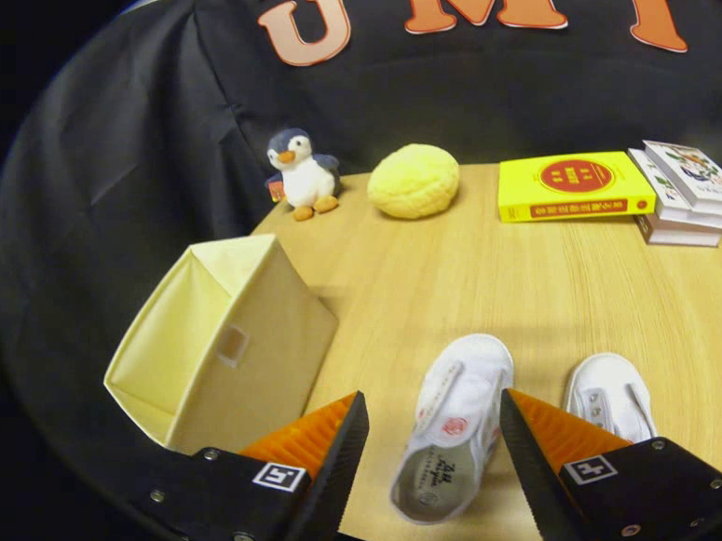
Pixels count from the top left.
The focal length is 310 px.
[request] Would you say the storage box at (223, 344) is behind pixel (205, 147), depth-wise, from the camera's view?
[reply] no
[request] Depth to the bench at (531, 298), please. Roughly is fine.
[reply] The distance from the camera to the bench at (531, 298) is 34 centimetres.
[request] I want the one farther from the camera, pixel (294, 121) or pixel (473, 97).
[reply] Of pixel (294, 121) and pixel (473, 97), the one with the larger depth is pixel (294, 121).
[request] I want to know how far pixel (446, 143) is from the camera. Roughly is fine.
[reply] Pixel (446, 143) sits 70 centimetres from the camera.
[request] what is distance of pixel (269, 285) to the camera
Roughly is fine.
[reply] From where the picture was taken, pixel (269, 285) is about 31 centimetres away.
